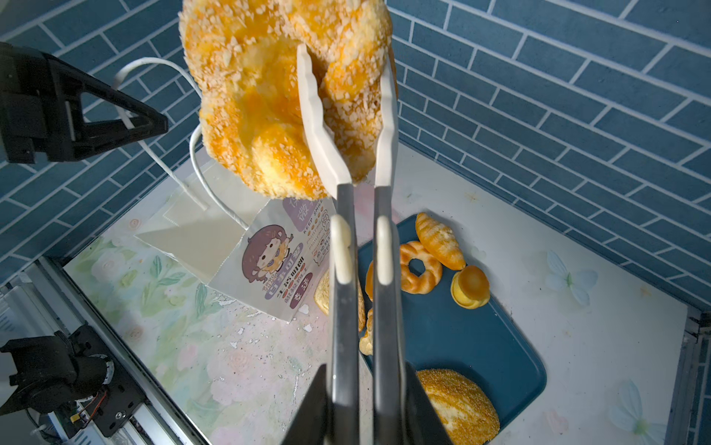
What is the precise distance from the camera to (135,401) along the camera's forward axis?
1.445 feet

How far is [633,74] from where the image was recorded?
0.335m

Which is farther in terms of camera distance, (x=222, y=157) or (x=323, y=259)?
(x=323, y=259)

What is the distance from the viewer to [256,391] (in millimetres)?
453

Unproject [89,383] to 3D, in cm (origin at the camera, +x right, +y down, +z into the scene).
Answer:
(-46.1, 23.6, 42.1)

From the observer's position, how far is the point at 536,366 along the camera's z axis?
18.22 inches

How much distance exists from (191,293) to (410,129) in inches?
24.18

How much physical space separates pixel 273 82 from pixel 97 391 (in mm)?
617

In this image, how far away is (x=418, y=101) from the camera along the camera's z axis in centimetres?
56.6

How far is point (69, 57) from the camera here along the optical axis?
44.4 cm

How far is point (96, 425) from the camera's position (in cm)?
42.8

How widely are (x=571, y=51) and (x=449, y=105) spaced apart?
0.672 ft

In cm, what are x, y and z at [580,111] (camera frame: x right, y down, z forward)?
(34.9, -18.2, 39.9)

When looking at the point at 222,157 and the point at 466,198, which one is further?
the point at 466,198

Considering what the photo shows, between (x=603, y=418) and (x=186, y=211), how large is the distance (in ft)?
2.437

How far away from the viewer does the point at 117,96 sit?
207 mm

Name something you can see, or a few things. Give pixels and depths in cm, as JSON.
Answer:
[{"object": "sugared twisted wreath", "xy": [269, 97], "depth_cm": 12.8}]

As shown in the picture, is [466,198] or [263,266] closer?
[263,266]
